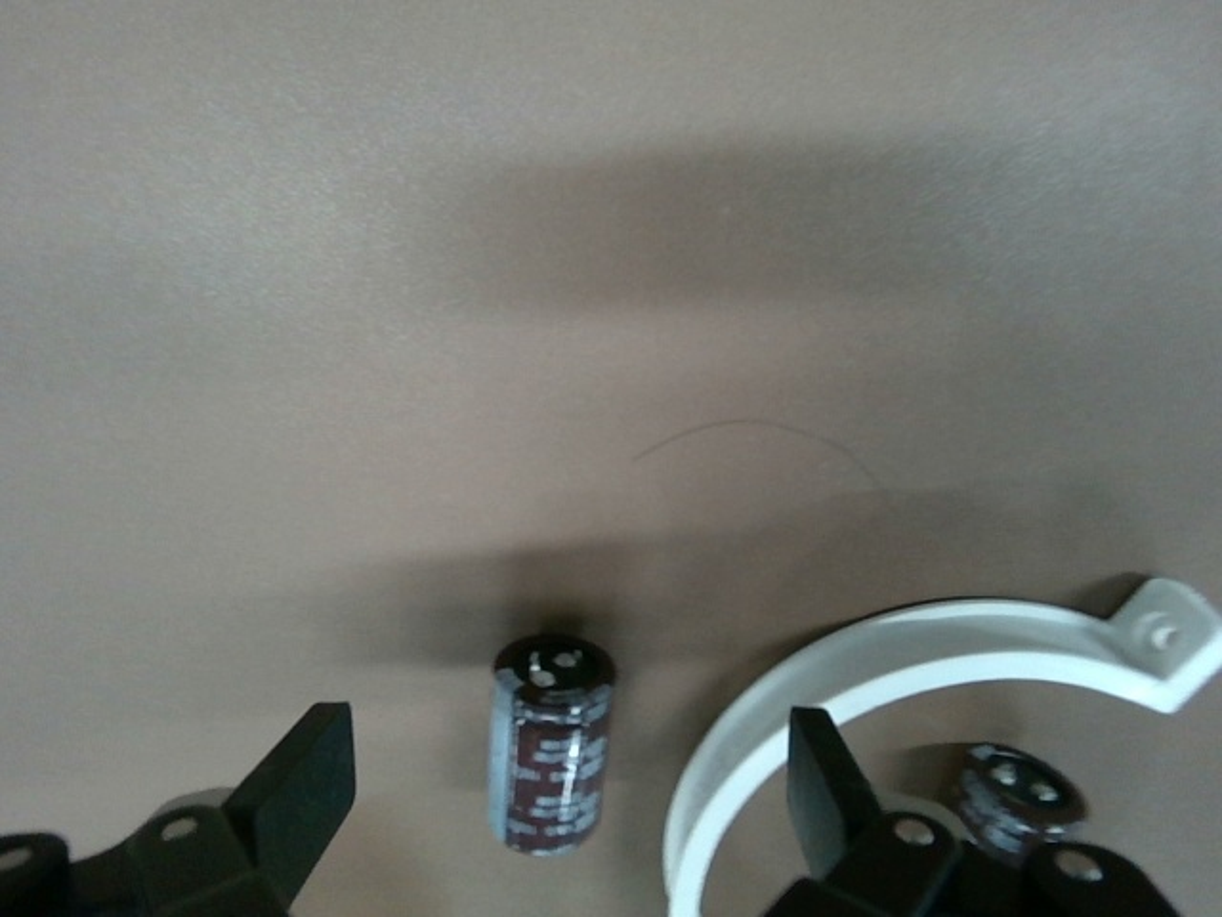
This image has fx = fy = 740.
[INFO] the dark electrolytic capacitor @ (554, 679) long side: 2.1 inches
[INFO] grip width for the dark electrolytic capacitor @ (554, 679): 1.1 inches
